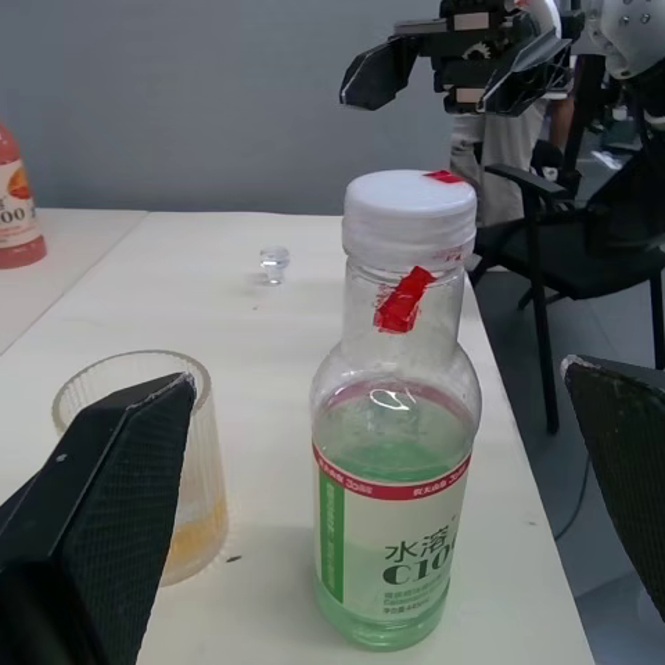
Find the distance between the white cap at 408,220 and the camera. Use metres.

about 0.149 metres

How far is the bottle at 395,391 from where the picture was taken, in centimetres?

about 18.2 centimetres

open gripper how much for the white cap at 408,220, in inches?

about 1.5 inches

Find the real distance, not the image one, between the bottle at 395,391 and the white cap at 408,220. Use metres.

about 0.060 metres

